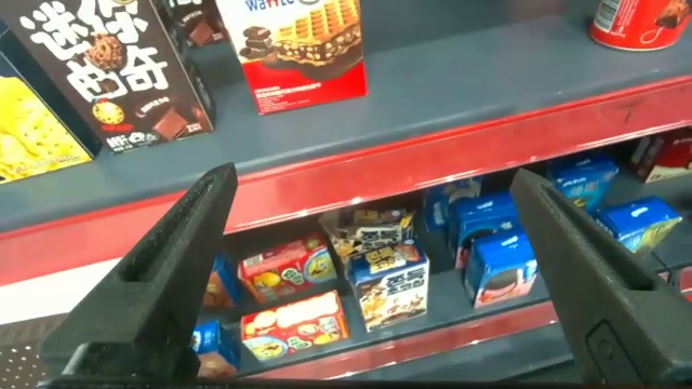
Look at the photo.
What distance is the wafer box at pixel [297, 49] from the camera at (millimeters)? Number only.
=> 269
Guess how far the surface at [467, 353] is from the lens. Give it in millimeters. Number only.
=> 586
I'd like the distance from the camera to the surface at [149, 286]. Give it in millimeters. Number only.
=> 75
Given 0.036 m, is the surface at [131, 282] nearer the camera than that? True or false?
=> false
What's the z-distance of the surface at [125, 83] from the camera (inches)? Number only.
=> 10.2
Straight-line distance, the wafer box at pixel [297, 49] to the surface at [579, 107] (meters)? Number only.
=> 0.222
